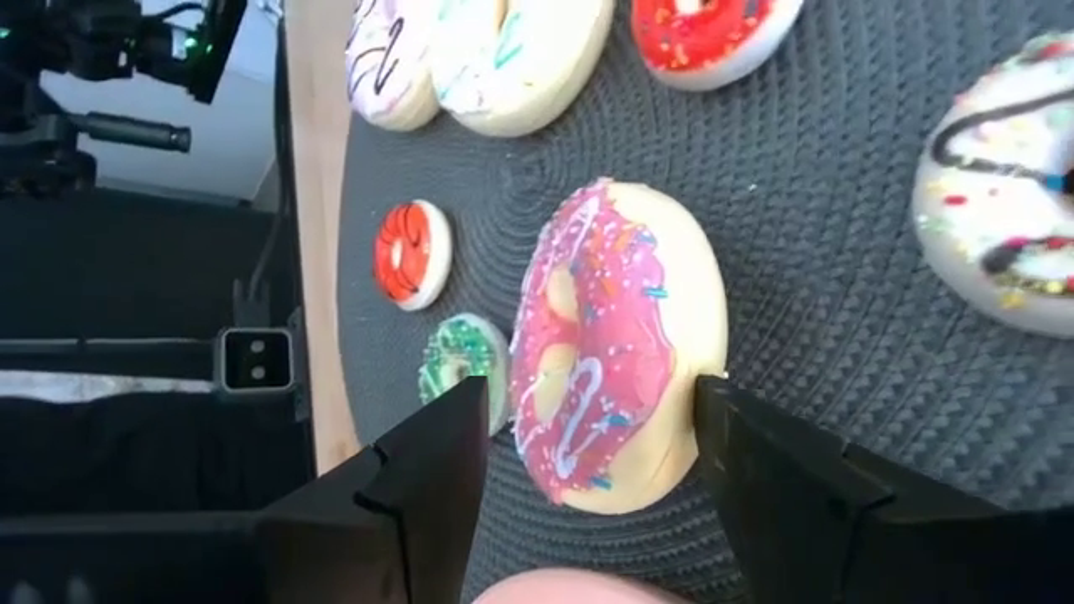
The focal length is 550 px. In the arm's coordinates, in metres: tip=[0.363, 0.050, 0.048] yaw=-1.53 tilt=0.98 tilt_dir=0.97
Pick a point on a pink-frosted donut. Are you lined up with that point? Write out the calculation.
Pink-frosted donut: at (613, 343)
Where the gripper would land if lowered vertically: (610, 398)
Offset right in the image ≈ 0.000 m
Offset up in the image ≈ 0.012 m
Image right, in the arm's axes = (cos(yaw), sin(yaw)) = (cos(-1.53), sin(-1.53)) = (0.041, -0.999)
Image up, in the arm's axes = (-sin(yaw), cos(yaw)) = (0.999, 0.041)
Move = offset right × image right + offset up × image up = 0.000 × (0.041, -0.999) + 0.012 × (0.999, 0.041) = (0.012, 0.000) m
Target = tip + move = (0.363, 0.050) + (0.012, 0.000) = (0.375, 0.050) m
Distance to move = √(0.012² + 0.000²) = 0.012 m
Lined up (within 0.02 m)? 0.012 < 0.02, so yes
